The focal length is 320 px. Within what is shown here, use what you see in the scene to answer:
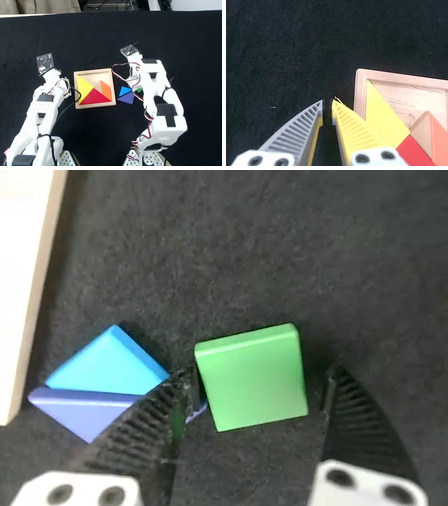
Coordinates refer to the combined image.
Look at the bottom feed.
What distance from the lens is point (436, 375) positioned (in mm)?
125

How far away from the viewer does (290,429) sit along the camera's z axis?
0.439 feet

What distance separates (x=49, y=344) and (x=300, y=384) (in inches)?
3.63

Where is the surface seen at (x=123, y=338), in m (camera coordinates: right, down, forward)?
(-0.033, 0.002, 0.109)

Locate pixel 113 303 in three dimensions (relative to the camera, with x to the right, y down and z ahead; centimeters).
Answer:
(-3.7, -1.0, 11.1)

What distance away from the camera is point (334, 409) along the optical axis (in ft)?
0.322

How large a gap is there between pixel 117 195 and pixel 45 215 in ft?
0.071

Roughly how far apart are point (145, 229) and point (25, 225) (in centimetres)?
3.5

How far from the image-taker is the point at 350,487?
73 millimetres

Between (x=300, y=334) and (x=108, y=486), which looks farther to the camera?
(x=300, y=334)

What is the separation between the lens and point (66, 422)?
11.8 cm

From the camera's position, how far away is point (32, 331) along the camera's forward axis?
112 millimetres

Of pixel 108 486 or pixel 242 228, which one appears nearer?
pixel 108 486

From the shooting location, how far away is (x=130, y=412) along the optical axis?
0.320 feet

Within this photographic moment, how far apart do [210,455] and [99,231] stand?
0.326ft

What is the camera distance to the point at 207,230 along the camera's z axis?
102 millimetres
